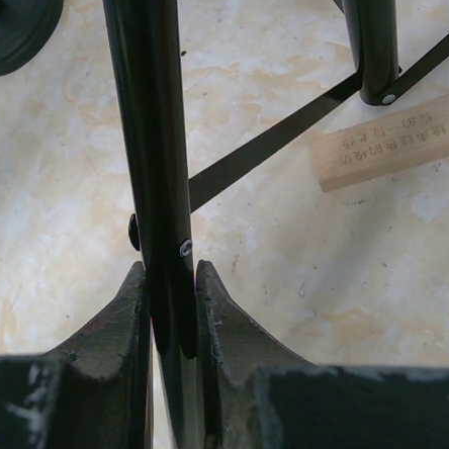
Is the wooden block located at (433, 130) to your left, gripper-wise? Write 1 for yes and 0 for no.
0

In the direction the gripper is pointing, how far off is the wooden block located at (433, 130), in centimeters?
Along the gripper's pointing direction, the wooden block located at (433, 130) lies ahead of the fingertips by 7.6 centimeters.

